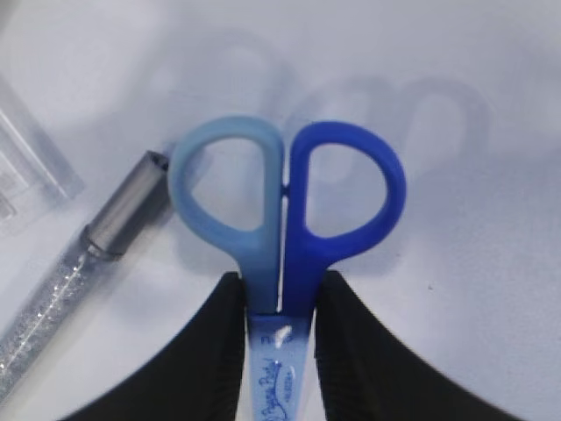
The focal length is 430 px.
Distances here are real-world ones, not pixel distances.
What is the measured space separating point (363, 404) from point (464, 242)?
0.085 meters

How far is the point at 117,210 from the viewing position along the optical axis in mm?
128

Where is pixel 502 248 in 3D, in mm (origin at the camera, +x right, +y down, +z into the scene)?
(69, 17, 136)

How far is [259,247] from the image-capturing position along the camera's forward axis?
10.9 cm

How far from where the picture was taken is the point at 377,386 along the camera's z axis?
0.222ft

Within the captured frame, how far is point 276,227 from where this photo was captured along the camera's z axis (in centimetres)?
10.7

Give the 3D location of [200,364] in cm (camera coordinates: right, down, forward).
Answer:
(-1.4, 3.0, 7.5)

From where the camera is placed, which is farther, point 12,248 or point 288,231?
point 12,248

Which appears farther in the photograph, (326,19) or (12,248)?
(12,248)

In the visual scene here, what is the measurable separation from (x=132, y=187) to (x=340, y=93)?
67 mm

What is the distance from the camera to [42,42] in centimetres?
12.2

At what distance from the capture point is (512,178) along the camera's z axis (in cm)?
12.9

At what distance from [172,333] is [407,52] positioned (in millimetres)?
116

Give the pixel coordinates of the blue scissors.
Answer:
(285,228)

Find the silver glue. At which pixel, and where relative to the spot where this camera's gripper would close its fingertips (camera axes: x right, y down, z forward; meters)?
(88,264), offset (-0.056, -0.005, 0.006)

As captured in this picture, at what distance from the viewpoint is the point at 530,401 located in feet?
0.497

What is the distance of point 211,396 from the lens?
0.225ft

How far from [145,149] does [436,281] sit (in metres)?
0.101
